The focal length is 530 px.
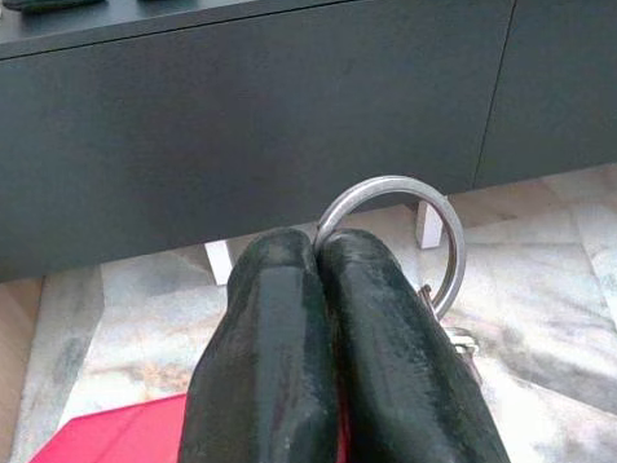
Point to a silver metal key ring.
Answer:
(393,241)

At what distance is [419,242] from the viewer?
3.347ft

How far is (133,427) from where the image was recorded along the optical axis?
350 mm

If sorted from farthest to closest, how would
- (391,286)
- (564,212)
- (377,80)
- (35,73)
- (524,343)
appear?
(564,212), (524,343), (377,80), (35,73), (391,286)

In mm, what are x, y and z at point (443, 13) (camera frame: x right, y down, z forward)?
(151, -247, 592)

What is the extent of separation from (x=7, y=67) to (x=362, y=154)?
43.3 cm

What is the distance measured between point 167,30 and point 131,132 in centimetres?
13.3

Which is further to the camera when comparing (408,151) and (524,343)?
(524,343)

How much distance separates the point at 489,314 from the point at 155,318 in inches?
23.37

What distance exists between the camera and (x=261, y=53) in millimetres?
574

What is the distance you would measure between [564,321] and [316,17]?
66.2 cm

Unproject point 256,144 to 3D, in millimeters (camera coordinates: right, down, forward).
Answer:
(-68, -111, 658)

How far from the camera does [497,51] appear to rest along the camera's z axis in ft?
2.114

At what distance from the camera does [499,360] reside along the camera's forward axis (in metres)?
0.851

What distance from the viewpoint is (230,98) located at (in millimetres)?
605

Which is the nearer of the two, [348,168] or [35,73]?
[35,73]

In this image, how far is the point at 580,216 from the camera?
41.53 inches

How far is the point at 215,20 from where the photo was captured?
53.8cm
